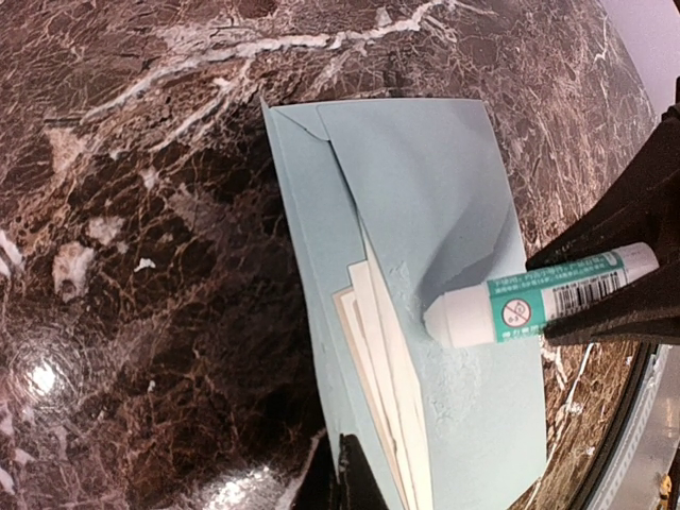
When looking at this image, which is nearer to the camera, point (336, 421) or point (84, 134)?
point (84, 134)

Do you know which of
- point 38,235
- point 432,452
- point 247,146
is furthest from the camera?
point 432,452

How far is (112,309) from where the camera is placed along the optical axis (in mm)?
90

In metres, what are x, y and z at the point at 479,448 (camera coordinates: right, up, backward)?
(0.069, -0.089, -0.143)

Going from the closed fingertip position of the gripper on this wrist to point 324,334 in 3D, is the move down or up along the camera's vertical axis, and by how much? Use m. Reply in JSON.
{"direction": "up", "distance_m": 0.029}

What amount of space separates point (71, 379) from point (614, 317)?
0.16 meters

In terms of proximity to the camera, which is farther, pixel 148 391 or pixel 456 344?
pixel 456 344

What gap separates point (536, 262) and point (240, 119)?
115 mm

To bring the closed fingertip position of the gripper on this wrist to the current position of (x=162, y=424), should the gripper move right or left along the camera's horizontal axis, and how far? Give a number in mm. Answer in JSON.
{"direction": "left", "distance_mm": 53}

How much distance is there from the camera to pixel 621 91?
11.13 inches

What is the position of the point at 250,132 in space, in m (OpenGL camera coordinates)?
(-0.026, 0.040, -0.111)

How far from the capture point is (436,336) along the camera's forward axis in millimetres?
126

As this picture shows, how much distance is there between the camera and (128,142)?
9.4 cm

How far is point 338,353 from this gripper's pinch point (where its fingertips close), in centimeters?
3.3

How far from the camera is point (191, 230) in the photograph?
102mm

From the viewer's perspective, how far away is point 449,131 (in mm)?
146

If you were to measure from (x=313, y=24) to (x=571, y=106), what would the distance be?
0.20 meters

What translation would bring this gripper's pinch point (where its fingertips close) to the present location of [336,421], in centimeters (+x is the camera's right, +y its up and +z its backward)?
(-0.1, -0.2, -2.3)

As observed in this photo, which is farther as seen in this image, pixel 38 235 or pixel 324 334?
pixel 324 334

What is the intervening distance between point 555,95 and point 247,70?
208 mm

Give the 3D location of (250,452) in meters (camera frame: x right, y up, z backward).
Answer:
(-0.026, -0.063, -0.104)

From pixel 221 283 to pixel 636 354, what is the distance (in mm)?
364

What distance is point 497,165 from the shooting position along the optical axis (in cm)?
15.9

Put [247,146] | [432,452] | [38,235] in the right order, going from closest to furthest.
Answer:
1. [38,235]
2. [247,146]
3. [432,452]

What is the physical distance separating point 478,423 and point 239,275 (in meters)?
0.12

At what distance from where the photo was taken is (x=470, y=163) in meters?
0.15

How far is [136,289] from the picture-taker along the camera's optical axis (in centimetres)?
9.4
